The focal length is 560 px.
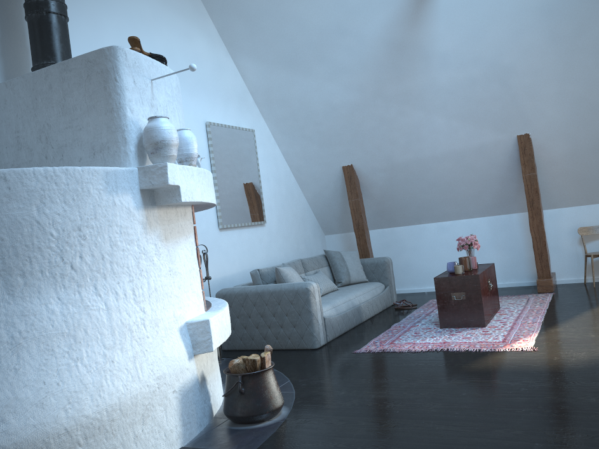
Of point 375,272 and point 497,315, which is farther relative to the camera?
point 375,272

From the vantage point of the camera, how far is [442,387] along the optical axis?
11.9ft

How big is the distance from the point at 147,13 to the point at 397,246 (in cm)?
453

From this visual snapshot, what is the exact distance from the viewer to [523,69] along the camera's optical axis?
19.5ft

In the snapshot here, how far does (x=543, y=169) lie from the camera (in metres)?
6.73

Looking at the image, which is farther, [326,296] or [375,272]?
[375,272]

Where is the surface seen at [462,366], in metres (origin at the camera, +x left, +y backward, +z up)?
(-1.17, -4.04, -1.02)

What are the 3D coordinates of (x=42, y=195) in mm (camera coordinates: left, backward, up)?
(1261, -2779, 144)

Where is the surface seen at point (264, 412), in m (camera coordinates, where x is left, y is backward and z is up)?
(0.21, -3.38, -1.12)

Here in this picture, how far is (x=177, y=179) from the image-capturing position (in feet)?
10.7

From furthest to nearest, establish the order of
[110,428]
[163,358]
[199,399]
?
1. [199,399]
2. [163,358]
3. [110,428]

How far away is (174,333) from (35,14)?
2457 millimetres

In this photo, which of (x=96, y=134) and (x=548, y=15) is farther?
(x=548, y=15)

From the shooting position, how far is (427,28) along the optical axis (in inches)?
233

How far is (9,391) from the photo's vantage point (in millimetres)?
2431

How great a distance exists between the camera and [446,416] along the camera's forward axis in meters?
3.10

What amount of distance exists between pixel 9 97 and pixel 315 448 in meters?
2.86

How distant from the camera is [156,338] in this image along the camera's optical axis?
3.14 meters

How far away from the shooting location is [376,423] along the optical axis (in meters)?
3.13

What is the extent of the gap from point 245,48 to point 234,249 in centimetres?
240

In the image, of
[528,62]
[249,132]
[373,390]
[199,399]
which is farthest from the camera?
[249,132]

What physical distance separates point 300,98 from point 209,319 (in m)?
4.17

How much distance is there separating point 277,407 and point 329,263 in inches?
144
